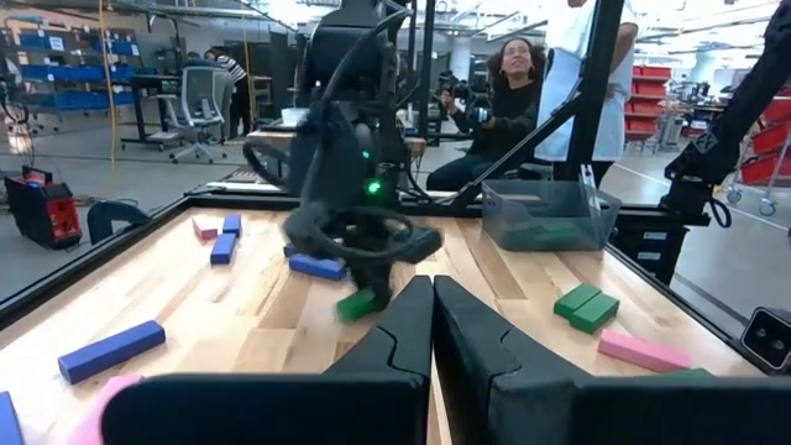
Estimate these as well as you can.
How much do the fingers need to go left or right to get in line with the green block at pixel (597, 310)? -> Right 21.1 cm
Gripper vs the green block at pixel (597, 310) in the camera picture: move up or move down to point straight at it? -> Down
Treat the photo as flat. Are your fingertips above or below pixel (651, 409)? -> Above
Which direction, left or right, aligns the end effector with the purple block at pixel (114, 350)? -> Left
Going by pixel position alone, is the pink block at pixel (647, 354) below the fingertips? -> Yes
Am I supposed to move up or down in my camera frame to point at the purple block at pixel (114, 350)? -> Down
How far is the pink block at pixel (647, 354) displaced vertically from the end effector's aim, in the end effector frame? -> Down 18.7 cm
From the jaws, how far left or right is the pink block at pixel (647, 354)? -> Right 22.5 cm
